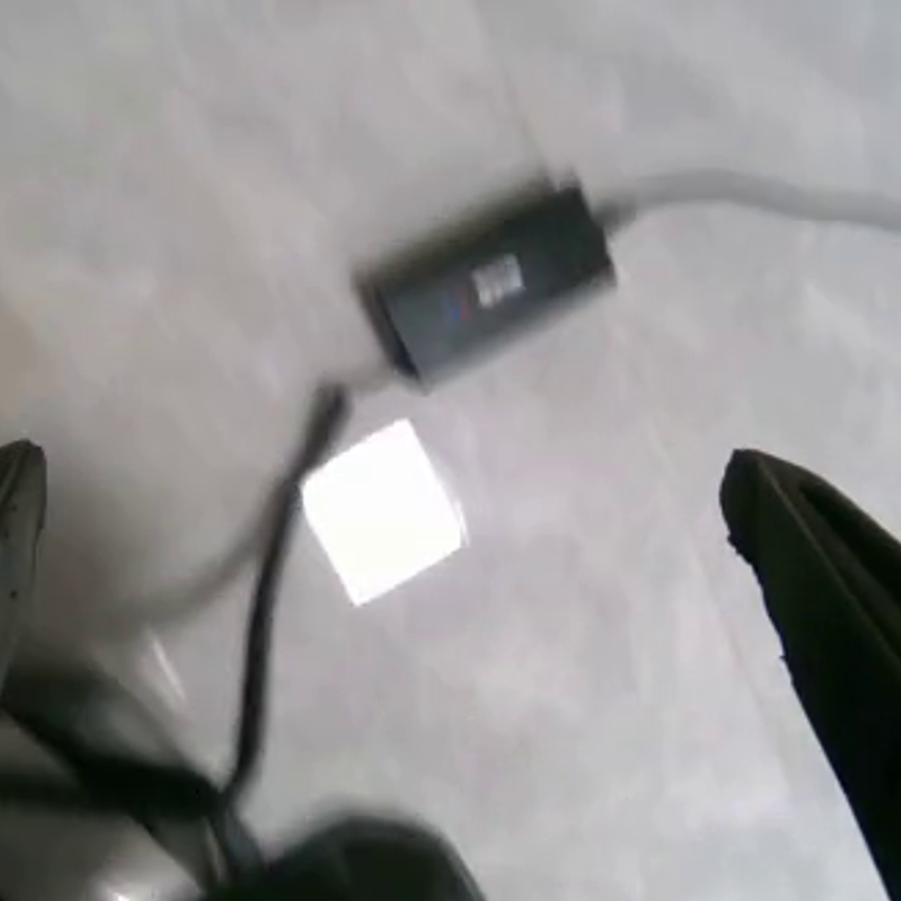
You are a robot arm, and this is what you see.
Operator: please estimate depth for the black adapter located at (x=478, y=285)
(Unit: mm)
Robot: Roughly 808 mm
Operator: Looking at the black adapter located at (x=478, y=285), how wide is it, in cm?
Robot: Roughly 10.9 cm
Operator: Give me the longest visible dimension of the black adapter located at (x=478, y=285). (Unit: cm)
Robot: Roughly 23.0 cm
